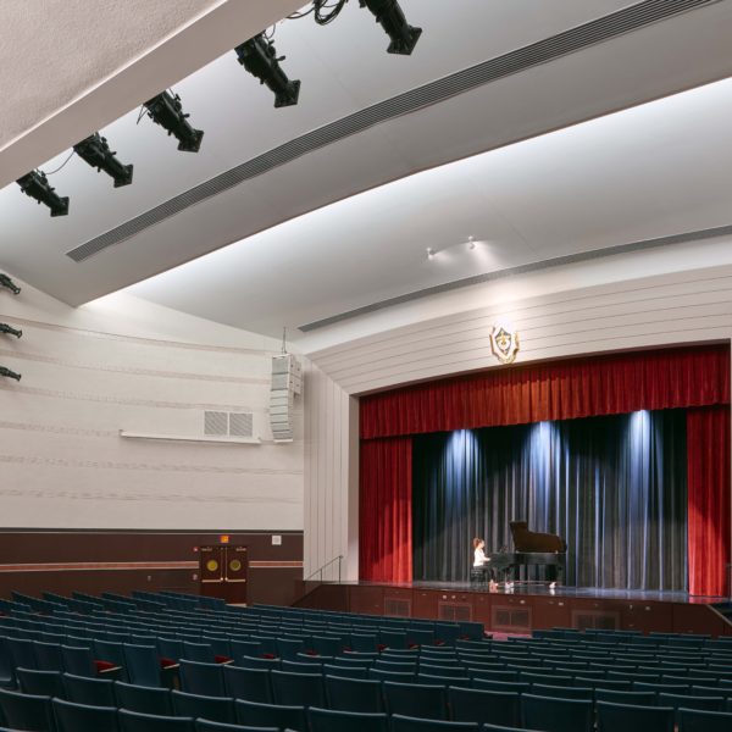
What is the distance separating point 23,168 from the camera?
720 cm

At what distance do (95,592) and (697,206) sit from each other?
12.7 m

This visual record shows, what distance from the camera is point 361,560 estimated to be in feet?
67.0

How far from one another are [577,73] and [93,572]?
12.9 m

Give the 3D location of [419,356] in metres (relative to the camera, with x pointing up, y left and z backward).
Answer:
(0.18, -1.02, -18.11)

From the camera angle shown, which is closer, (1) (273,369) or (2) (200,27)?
(2) (200,27)

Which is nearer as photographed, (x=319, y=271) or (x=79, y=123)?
(x=79, y=123)

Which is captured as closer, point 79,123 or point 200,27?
point 200,27

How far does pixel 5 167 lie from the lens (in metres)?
7.12

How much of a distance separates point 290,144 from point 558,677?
763 cm

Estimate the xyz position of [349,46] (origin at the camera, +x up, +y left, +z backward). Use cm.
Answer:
(335, 17, -986)

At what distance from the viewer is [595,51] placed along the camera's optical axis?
31.4 ft

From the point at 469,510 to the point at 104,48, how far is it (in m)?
16.1

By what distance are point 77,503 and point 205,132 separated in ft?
29.4

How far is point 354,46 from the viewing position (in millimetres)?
9852

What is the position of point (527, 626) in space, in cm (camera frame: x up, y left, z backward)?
(-410, -254, -1476)

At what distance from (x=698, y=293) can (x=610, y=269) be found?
164cm

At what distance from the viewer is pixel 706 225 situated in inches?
545

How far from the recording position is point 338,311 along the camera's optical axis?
1903 cm

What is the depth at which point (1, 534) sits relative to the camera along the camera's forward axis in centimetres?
1673

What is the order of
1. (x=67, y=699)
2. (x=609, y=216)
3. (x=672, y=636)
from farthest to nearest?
(x=609, y=216), (x=672, y=636), (x=67, y=699)

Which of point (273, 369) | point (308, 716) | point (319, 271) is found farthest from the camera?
point (273, 369)

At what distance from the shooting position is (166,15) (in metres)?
5.21
